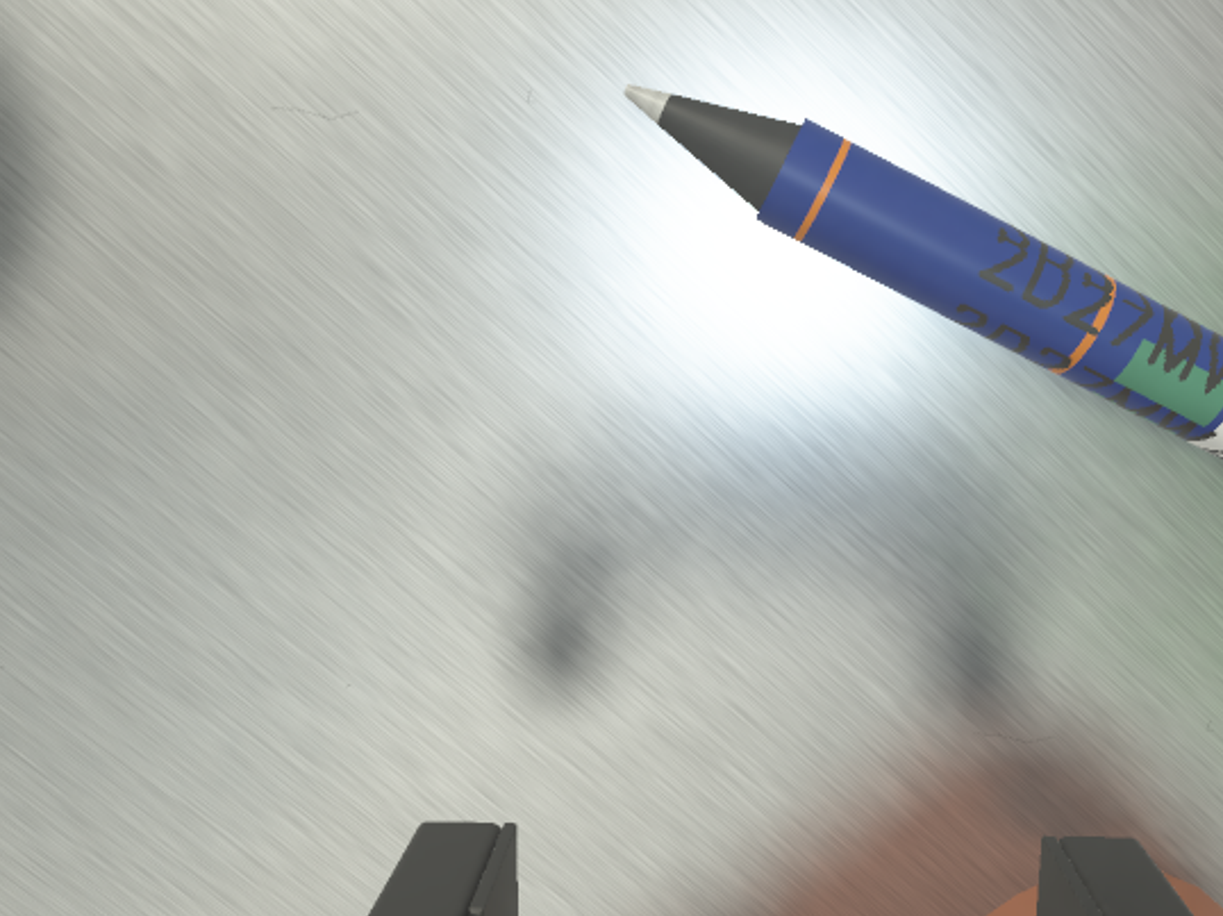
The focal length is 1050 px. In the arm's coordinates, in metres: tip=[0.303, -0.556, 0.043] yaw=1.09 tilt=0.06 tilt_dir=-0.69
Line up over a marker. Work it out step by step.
Marker: pixel (1037, 301)
Going straight down, the gripper lands at: (770, 754)
Offset right in the picture ≈ 0.037 m
Offset up in the picture ≈ 0.086 m
Picture right, in the arm's axes = (cos(yaw), sin(yaw)) = (cos(1.09), sin(1.09)) = (0.462, 0.887)
Picture up, in the arm's axes = (-sin(yaw), cos(yaw)) = (-0.887, 0.462)
Move = offset right * picture right + offset up * picture up = 0.037 * (0.462, 0.887) + 0.086 * (-0.887, 0.462) = (-0.059, 0.073) m
Goal = tip + move = (0.303, -0.556) + (-0.059, 0.073) = (0.244, -0.483) m
Length of the move = sqrt((-0.059)^2 + 0.073^2) = 0.094 m
Lined up before the move (within 0.02 m)? 0.094 >= 0.02, so no
